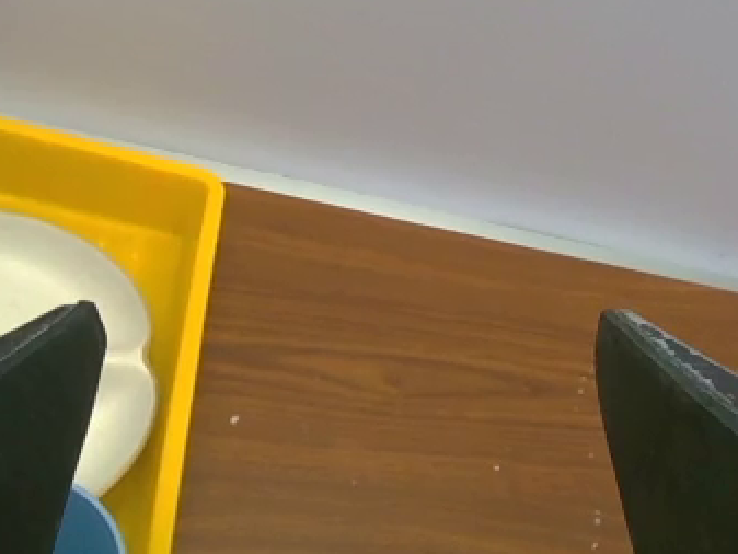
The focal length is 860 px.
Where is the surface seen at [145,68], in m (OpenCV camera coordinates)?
(-0.165, -0.154, 0.623)

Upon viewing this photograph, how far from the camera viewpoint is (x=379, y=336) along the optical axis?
0.65m

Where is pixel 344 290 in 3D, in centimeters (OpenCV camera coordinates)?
(-1.8, 0.9, 66.7)

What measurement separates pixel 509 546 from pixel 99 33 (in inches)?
17.82

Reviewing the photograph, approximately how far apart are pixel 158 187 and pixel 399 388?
8.83 inches

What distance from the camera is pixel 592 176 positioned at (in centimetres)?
74.6

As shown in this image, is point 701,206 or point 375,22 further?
point 701,206

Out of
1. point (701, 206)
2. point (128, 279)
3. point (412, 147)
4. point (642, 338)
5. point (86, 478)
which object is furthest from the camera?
point (701, 206)

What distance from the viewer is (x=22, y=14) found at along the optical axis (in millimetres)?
580

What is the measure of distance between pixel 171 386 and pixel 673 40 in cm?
44.0

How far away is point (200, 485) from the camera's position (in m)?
0.54

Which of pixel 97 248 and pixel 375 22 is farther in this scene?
pixel 375 22

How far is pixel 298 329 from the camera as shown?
630 millimetres

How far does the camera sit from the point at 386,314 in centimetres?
66.8

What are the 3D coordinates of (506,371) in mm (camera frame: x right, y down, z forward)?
(108, 73, 679)

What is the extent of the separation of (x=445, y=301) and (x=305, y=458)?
191 millimetres

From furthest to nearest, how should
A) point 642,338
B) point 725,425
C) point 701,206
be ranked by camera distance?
point 701,206
point 642,338
point 725,425

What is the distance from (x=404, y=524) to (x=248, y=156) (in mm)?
313

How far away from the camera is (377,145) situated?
0.70 m

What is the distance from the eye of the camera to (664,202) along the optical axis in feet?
2.56

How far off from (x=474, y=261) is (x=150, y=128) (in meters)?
0.29

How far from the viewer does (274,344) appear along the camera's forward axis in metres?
0.61

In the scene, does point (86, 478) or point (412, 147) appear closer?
point (86, 478)
